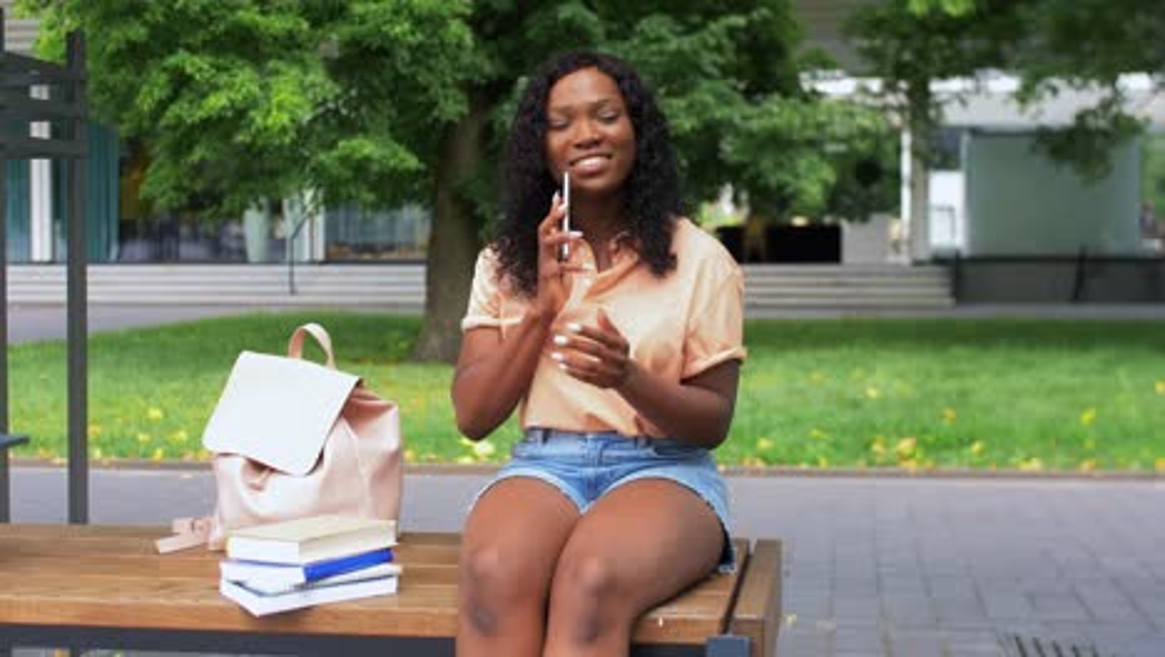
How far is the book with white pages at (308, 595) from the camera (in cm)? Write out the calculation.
Endpoints: (222, 595), (398, 590)
Real span ≈ 33.9 cm
Apparent span = √((398 - 222)² + (595 - 590)²) = 176 px
Focal length ≈ 1890 px
Depth = focal length · real span / apparent span = 1890 · 33.9 / 176 = 364.0 cm
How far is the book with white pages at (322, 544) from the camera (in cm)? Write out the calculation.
Endpoints: (226, 553), (396, 528)
Real span ≈ 33.3 cm
Apparent span = √((396 - 226)² + (553 - 528)²) = 172 px
Depth = focal length · real span / apparent span = 1890 · 33.3 / 172 = 365.9 cm
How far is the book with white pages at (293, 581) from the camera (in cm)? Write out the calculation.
Endpoints: (220, 571), (401, 572)
Real span ≈ 35.1 cm
Apparent span = √((401 - 220)² + (572 - 571)²) = 181 px
Depth = focal length · real span / apparent span = 1890 · 35.1 / 181 = 366.5 cm
